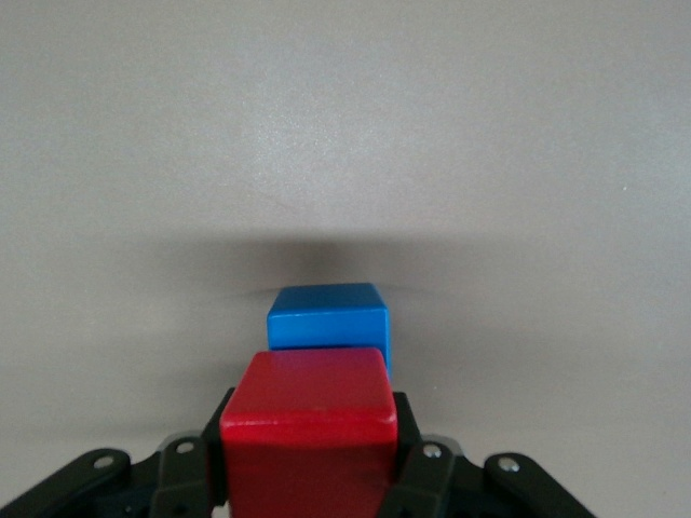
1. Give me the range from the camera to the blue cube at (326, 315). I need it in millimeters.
172mm
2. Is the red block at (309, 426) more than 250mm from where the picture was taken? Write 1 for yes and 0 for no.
0
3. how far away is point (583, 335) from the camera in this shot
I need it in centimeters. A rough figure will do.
23cm
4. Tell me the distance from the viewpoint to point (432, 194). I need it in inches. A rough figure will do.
8in
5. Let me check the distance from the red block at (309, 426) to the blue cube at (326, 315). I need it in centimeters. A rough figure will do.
6cm
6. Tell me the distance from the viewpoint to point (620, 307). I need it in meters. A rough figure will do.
0.22m
